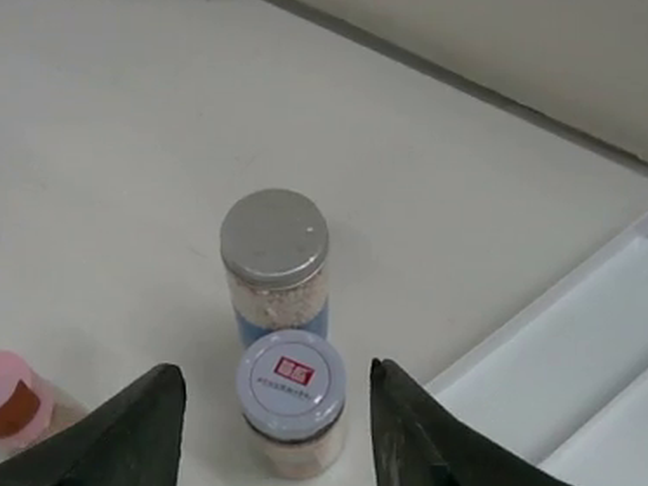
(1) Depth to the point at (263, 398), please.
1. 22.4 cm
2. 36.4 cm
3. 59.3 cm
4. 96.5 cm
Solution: 2. 36.4 cm
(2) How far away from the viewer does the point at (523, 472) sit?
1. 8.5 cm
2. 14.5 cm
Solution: 1. 8.5 cm
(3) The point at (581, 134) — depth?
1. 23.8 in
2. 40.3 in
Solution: 1. 23.8 in
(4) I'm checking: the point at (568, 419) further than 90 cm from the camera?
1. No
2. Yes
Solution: 1. No
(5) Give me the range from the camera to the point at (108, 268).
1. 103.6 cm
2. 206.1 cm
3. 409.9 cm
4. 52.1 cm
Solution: 4. 52.1 cm
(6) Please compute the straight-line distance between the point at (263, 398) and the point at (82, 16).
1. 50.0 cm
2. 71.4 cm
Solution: 1. 50.0 cm
